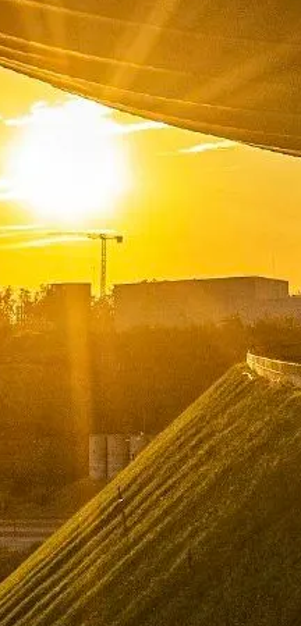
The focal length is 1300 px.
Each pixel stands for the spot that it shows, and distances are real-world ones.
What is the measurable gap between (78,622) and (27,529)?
41.8m

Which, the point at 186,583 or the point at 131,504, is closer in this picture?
the point at 186,583

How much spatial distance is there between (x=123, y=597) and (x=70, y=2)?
15.5m

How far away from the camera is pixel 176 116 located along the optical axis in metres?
49.5

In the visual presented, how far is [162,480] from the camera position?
26.3 meters

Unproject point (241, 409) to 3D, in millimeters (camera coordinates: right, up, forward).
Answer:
(1843, -1952, 26226)

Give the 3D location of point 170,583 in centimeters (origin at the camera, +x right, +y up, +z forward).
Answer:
(28, -376, 1816)

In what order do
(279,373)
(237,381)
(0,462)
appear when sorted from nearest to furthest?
(279,373)
(237,381)
(0,462)

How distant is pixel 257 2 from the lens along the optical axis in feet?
90.8

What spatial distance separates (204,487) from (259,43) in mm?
13724

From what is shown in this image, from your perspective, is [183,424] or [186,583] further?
[183,424]

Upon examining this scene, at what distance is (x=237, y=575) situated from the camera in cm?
1678

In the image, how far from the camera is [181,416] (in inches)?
1342

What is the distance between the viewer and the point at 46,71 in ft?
144

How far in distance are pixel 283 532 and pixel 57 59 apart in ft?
80.6

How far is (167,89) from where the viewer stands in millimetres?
41117

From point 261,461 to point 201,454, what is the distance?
193 inches

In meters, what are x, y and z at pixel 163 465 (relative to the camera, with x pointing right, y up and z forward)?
(0.29, -3.29, 28.12)

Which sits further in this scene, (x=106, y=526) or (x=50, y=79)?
(x=50, y=79)

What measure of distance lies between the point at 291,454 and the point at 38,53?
2236 cm

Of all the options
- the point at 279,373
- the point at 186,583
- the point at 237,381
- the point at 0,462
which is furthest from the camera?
the point at 0,462

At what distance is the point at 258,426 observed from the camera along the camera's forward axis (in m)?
23.2

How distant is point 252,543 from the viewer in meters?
17.6
